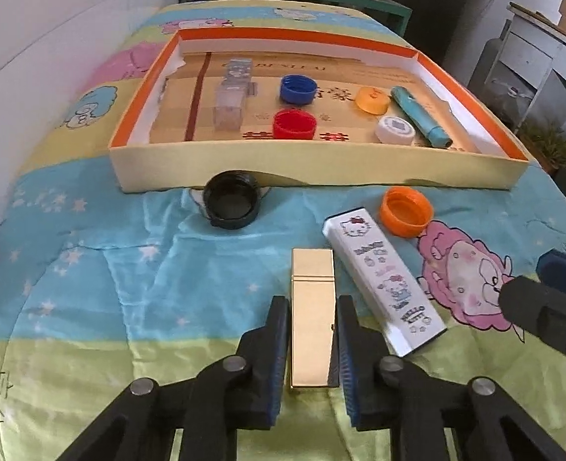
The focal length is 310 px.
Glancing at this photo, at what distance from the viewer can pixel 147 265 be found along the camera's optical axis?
0.135m

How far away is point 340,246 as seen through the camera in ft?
0.476

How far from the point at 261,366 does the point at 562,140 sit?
1.568 meters

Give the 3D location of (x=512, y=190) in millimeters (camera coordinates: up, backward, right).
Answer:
(34, -207, 198)

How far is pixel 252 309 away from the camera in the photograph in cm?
12.9

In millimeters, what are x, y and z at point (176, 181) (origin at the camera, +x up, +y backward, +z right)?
(27, -159, -59)

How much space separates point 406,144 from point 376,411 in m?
0.195

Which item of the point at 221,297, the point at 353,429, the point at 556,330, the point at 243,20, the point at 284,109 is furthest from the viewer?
the point at 243,20

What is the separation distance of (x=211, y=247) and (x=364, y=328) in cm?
8.4

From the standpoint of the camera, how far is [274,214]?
6.39 inches

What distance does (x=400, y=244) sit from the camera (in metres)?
0.158

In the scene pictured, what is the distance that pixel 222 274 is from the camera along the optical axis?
0.138 m

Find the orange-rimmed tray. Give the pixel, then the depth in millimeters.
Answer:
[317, 173], 169 millimeters

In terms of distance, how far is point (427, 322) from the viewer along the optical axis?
4.71 inches

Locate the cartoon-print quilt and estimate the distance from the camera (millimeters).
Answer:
(118,276), 129 millimeters

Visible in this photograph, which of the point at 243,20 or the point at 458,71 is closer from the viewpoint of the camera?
the point at 243,20

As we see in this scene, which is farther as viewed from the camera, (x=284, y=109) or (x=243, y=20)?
(x=243, y=20)

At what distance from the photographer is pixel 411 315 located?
0.122 m

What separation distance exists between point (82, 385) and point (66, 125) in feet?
0.695
